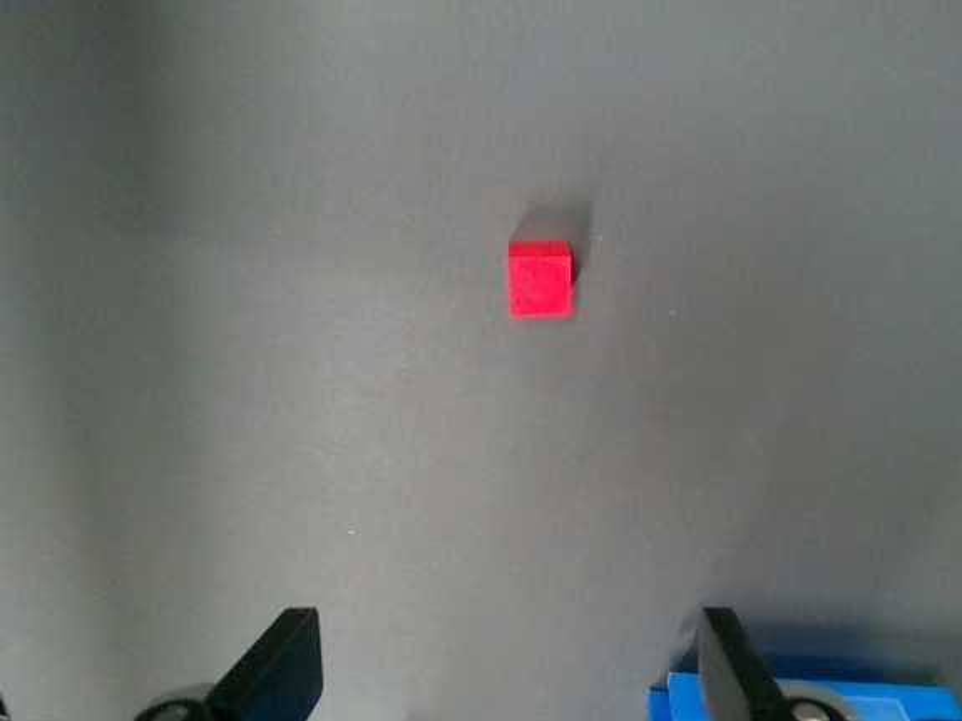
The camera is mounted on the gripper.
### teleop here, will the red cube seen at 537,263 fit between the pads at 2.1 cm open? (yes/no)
No

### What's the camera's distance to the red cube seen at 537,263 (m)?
0.365 m

